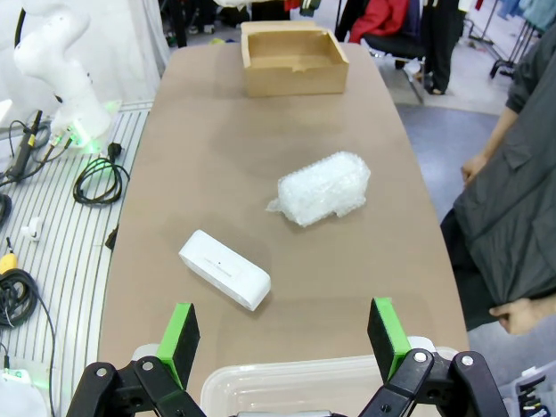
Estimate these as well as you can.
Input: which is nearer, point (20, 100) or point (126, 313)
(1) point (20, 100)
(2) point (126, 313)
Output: (2)
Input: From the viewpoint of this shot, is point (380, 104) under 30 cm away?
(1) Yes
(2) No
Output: (2)
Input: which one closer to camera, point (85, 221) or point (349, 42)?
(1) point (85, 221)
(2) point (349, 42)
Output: (1)
